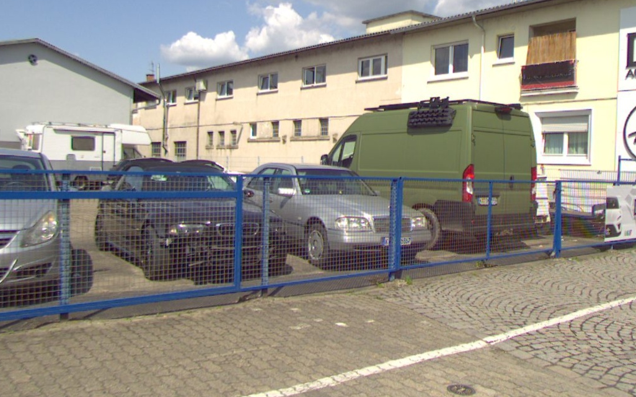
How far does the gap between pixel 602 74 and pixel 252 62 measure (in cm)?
2082

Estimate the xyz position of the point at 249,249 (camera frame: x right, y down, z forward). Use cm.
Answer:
(-70, 51, 636)

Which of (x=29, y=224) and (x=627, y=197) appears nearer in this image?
(x=29, y=224)

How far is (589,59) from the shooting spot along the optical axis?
19956 millimetres

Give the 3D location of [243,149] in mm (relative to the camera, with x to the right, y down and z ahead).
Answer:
(-4346, -2779, 36304)

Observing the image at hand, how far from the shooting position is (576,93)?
20.3 m

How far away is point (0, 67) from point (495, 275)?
2971 centimetres

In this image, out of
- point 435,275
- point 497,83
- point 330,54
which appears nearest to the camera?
point 435,275

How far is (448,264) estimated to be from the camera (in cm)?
902

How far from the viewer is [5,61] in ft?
101

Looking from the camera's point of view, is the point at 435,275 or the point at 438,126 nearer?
the point at 435,275

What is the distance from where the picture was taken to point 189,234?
7.11 meters

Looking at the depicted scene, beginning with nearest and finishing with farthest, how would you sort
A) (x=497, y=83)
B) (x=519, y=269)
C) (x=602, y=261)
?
1. (x=519, y=269)
2. (x=602, y=261)
3. (x=497, y=83)

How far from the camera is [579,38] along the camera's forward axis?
66.0 ft

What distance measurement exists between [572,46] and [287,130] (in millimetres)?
16376

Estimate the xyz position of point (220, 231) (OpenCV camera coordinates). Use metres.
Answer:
(-1.12, 0.37, 7.15)

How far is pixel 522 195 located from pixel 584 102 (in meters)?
10.9

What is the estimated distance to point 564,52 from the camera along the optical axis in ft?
67.0

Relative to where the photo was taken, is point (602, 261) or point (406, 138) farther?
point (406, 138)

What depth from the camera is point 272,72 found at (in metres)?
34.2

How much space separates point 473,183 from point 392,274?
125 inches

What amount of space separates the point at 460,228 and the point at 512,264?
118 cm

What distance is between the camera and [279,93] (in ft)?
110
